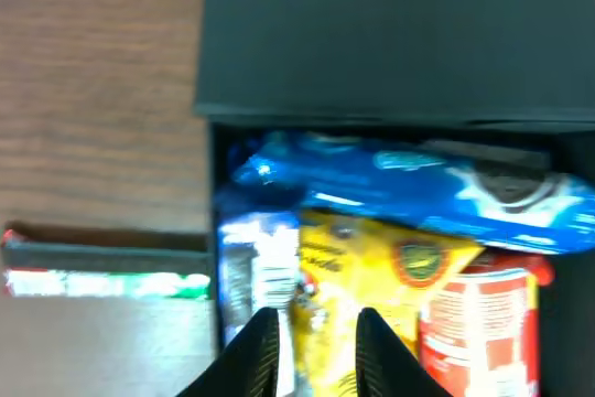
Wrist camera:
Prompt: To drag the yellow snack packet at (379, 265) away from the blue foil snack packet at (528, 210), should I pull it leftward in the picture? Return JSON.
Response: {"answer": "yes"}

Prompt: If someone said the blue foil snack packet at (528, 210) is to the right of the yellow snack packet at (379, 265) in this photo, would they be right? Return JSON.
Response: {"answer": "yes"}

